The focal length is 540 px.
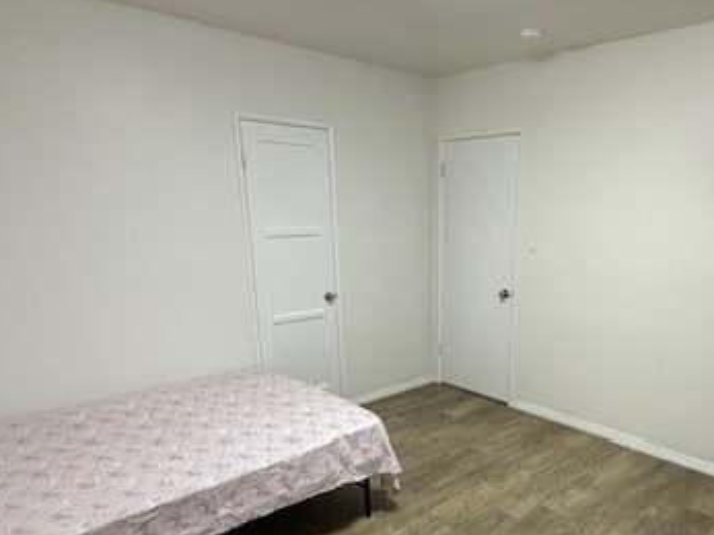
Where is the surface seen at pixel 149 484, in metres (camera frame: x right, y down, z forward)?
(-0.80, 0.87, 2.19)

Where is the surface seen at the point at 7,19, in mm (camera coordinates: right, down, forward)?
(-1499, -1049, 2949)

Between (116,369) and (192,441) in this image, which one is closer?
(192,441)

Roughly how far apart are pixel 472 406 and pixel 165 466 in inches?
98.0

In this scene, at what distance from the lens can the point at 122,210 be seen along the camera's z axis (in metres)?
3.24

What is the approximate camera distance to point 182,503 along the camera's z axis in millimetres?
2106

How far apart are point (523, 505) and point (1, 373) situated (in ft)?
8.86

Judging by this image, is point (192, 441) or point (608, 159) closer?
point (192, 441)

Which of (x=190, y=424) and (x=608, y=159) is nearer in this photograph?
(x=190, y=424)

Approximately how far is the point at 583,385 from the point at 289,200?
2.39 m

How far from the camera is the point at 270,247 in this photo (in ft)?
12.4

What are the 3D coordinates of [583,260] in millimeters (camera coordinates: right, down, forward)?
(1534, -46, 3469)

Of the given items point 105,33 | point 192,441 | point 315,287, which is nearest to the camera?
point 192,441

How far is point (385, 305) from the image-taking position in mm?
4388

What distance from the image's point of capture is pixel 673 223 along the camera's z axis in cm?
295

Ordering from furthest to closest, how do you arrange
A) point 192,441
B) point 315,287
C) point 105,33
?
point 315,287
point 105,33
point 192,441

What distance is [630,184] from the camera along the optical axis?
317 centimetres

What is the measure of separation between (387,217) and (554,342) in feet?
5.29

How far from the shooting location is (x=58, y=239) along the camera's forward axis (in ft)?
10.1

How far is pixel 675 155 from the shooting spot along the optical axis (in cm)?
293

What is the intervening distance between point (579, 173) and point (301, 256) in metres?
1.95

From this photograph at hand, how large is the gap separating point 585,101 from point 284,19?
1.82 meters

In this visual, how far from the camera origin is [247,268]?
367 cm
